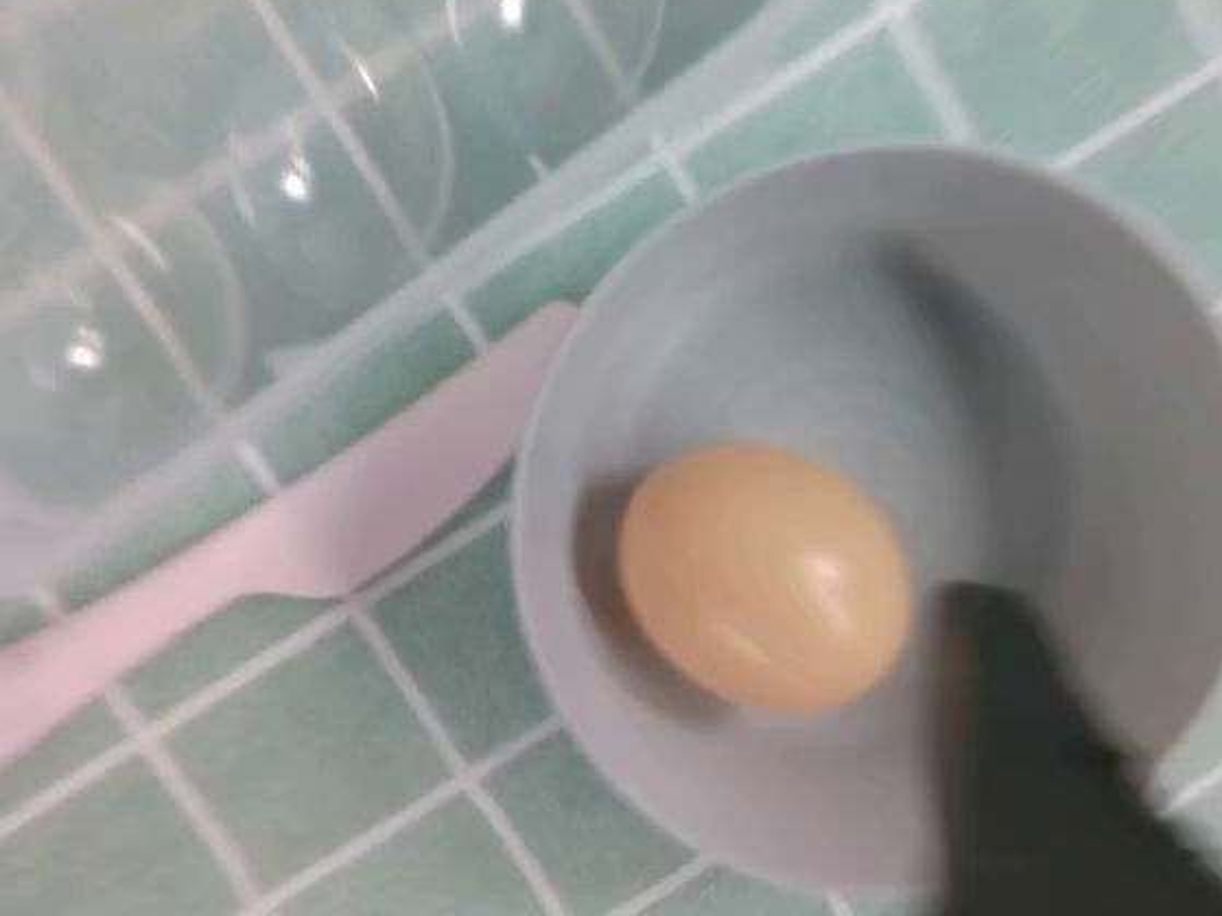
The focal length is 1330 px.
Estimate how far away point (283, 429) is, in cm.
25.9
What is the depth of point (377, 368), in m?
0.258
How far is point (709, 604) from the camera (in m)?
0.226
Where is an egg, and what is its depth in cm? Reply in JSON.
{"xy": [766, 571], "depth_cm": 22.3}
